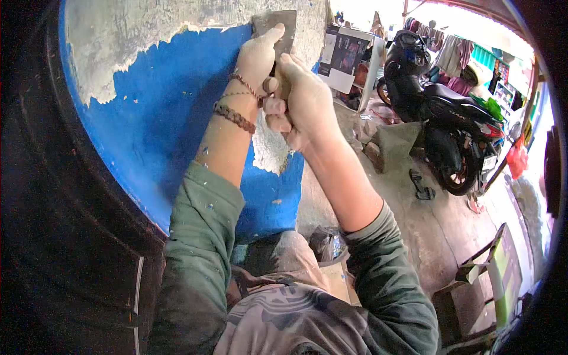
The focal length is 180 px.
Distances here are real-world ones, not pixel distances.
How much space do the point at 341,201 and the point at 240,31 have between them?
307 mm

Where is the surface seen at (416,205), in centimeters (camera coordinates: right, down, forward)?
(96.8, 24.4, 101.6)

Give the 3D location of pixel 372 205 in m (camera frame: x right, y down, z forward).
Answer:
(0.126, 0.046, 0.222)

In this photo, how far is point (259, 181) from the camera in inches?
20.13

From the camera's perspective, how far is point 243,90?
192 mm

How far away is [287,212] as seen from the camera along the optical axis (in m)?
0.661

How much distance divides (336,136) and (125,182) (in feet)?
2.110

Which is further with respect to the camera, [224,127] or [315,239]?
[315,239]

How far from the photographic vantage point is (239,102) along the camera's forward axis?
0.198 meters

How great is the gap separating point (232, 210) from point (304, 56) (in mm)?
281

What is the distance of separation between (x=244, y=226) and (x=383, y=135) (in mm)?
1222

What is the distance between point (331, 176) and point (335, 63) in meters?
1.880

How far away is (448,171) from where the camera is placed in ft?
3.553

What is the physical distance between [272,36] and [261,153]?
282 mm

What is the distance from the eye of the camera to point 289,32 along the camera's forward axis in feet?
0.683

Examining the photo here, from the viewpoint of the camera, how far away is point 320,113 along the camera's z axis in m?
0.163

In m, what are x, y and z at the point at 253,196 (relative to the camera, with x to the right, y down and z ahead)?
(-0.084, 0.079, 0.561)

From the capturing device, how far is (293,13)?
206 mm

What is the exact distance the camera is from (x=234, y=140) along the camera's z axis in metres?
0.207
